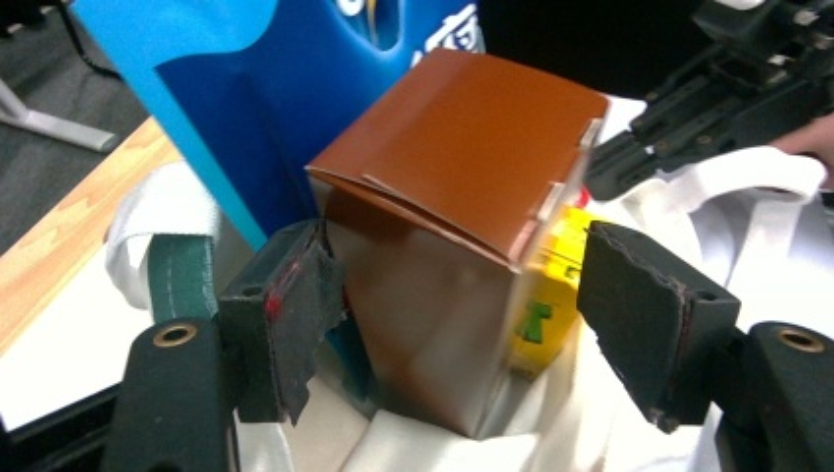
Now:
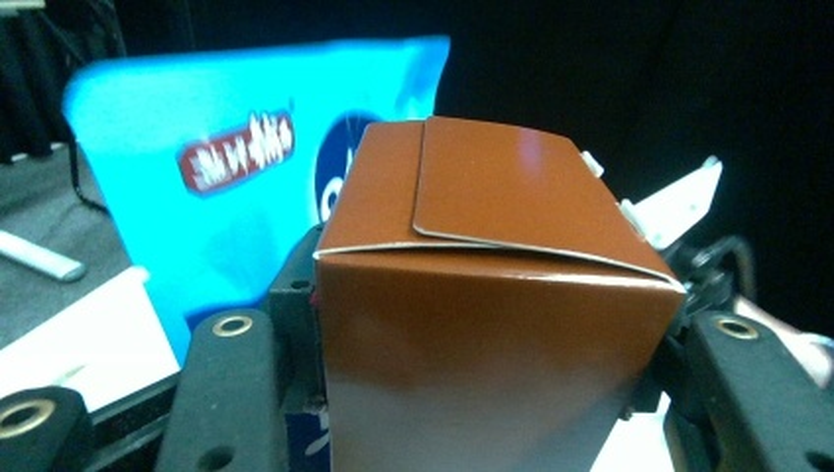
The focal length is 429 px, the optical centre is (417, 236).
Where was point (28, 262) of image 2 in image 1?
[65, 138]
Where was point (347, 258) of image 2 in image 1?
moved
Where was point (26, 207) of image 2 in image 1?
[42, 82]
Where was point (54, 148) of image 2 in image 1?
[44, 13]
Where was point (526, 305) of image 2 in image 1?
moved
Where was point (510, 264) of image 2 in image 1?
moved
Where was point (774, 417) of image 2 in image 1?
on the gripper
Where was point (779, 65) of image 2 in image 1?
out of view
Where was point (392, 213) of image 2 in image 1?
moved
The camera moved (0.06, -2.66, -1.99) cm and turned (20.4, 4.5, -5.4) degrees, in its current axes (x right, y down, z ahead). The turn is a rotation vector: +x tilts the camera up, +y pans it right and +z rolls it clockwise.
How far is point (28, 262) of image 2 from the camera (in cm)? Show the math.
Same point in image 1: (65, 138)
Lens distortion: small
Without the rotation = (65, 138) rotated by (-20.4, -4.5, 5.4) degrees = (22, 256)
Disparity in x = 22 - 28 = -6 px, too small to triangulate
Estimated depth ≈ 125.3 cm
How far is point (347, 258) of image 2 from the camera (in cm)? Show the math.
Same point in image 1: it moved, so can't triangulate
Estimated depth ≈ 6.4 cm
